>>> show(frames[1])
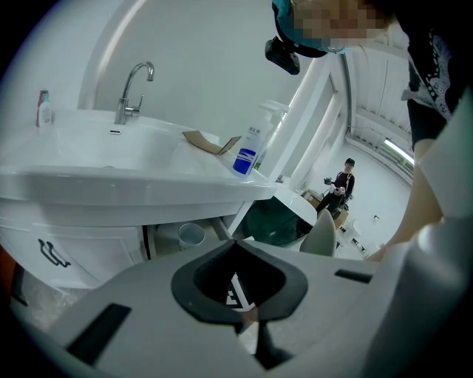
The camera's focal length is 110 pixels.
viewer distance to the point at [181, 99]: 528 millimeters
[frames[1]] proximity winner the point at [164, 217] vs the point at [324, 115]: the point at [164, 217]
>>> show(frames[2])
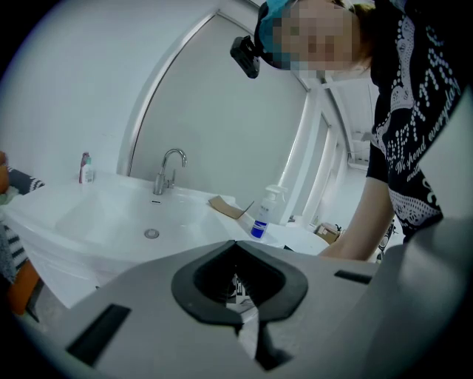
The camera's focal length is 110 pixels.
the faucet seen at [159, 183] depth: 505 millimeters
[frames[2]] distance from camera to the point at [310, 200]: 2032 millimeters
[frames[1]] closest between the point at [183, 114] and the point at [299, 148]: the point at [183, 114]
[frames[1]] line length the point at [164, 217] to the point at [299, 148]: 2181 millimeters
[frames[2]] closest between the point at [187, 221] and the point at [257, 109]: the point at [187, 221]
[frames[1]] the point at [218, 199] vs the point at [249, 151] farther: the point at [249, 151]
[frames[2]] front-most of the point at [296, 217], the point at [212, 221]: the point at [212, 221]
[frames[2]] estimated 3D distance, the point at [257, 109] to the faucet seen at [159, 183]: 1016 millimeters
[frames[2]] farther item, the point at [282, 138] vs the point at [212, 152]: the point at [282, 138]
